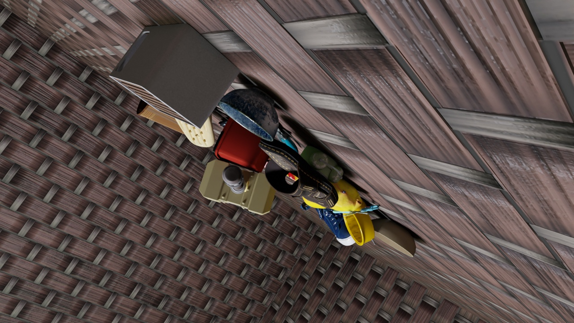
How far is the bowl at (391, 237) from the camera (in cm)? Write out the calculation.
Edge pixels: (371, 221), (415, 248)
True span across the view ≈ 14.3 cm
Apparent span = √((415 - 371)² + (248 - 221)²) = 52 px
Focal length ≈ 410 px
Distance from the camera = focal length × true span / apparent span = 410 × 14.3 / 52 = 112.8 cm
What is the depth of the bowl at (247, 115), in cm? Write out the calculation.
Edge pixels: (224, 95), (277, 131)
True span across the view ≈ 11.1 cm
Apparent span = √((277 - 224)² + (131 - 95)²) = 64 px
Distance from the camera = focal length × true span / apparent span = 410 × 11.1 / 64 = 71.1 cm
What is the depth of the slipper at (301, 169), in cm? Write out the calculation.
Edge pixels: (259, 142), (331, 208)
True span across the view ≈ 20.1 cm
Apparent span = √((331 - 259)² + (208 - 142)²) = 98 px
Distance from the camera = focal length × true span / apparent span = 410 × 20.1 / 98 = 84.1 cm
